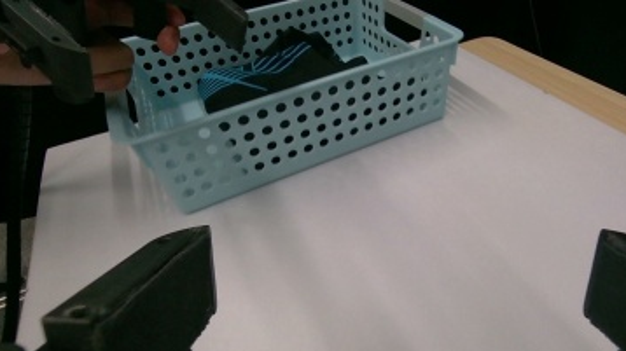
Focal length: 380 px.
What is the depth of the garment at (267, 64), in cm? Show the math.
Real size ≈ 16.2 cm
Edge pixels: (197, 87), (329, 45)
Size in pixels = √((329 − 197)² + (87 − 45)²) = 139 px
Depth = focal length × real size ÷ size in pixels = 380 × 16.2 ÷ 139 = 44.3 cm
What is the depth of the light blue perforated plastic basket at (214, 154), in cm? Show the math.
Real size ≈ 28.5 cm
Edge pixels: (113, 137), (455, 51)
Size in pixels = √((455 − 113)² + (137 − 51)²) = 353 px
Depth = focal length × real size ÷ size in pixels = 380 × 28.5 ÷ 353 = 30.7 cm
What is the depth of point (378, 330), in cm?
23.5
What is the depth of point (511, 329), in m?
0.228
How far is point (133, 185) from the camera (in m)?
0.357
